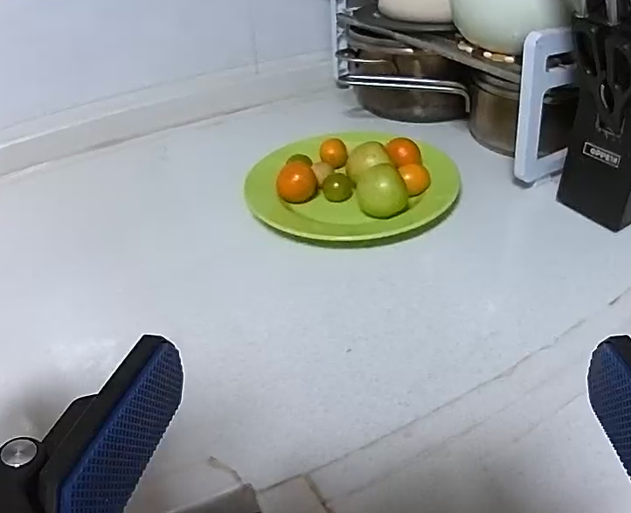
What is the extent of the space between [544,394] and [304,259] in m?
0.236

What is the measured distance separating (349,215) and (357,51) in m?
0.303

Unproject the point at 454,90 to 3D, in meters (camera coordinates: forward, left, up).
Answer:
(0.621, -0.168, 0.202)

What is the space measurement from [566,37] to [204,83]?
505 millimetres

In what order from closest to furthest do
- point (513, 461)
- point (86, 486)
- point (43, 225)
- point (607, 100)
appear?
point (86, 486)
point (513, 461)
point (607, 100)
point (43, 225)

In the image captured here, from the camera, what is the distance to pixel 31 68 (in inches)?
24.75

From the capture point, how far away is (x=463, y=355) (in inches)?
14.48

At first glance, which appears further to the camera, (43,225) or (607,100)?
(43,225)

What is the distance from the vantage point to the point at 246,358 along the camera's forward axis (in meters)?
0.386

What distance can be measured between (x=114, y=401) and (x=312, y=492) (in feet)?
0.761

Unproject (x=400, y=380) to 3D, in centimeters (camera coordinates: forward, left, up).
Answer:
(35.6, -5.6, -8.5)

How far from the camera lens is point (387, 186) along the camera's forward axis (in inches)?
19.18

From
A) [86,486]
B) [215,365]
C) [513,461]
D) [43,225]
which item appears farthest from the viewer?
[43,225]

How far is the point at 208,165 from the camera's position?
0.647 metres

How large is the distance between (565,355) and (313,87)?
0.601 meters

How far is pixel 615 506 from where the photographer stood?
0.826 ft

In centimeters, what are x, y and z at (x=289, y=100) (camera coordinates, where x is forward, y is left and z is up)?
(80.4, 4.2, 23.8)

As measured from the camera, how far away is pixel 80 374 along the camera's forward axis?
0.378 m

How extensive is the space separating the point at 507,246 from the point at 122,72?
55.8cm

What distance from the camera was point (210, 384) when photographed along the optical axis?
367mm

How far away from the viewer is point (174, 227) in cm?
53.6

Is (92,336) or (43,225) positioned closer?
(92,336)

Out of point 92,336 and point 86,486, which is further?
point 92,336
